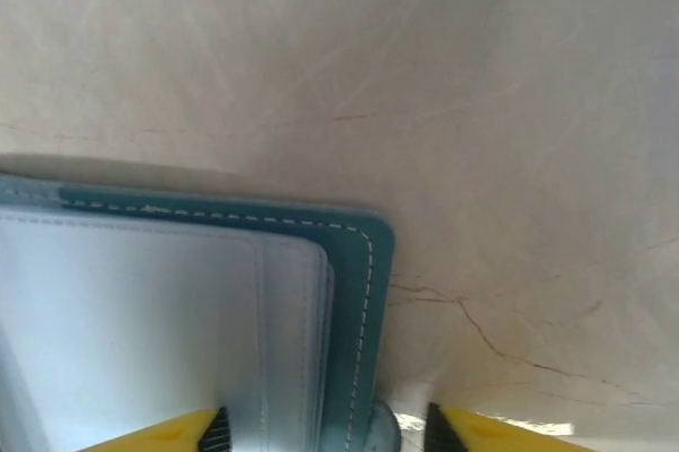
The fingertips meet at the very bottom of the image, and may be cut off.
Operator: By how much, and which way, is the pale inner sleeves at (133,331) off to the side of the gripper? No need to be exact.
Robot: 0.04 m to the left
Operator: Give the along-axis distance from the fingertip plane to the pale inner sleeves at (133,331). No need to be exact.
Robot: Around 0.01 m
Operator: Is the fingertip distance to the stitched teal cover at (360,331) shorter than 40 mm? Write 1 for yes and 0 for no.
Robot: 1
